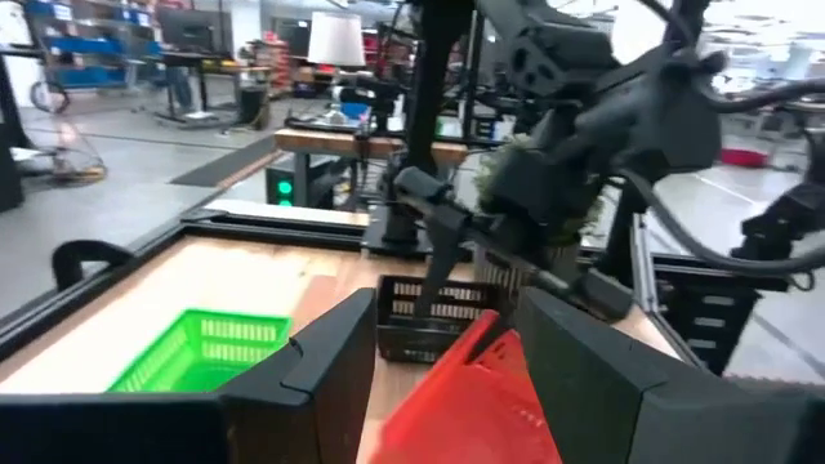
Q1. In which direction and by how much should the end effector translate sideways to align with the black basket near 417,339 (cm)? Number only. Count left as positive.
A1. 1

Q2. Should you shift left or right to be lined up with the red basket near 468,419?
A2. right

Q3. how much to nudge the hand left or right for the green basket near 213,343
Measure in cm. Number only. Use signs: + is left.
A3. 22

Q4. Tool tip moves 61 centimetres along its heading. Still short of the black basket near 417,339 afterwards?
A4. No.

Q5. What is the vertical displacement of the green basket near 213,343 from the gripper axis in the gripper's frame (cm)? Number only. Positive means down.
A5. 19

Q6. Work out how far the red basket near 468,419 is from the camera's viewpoint. Measure in cm. Number only.
A6. 38

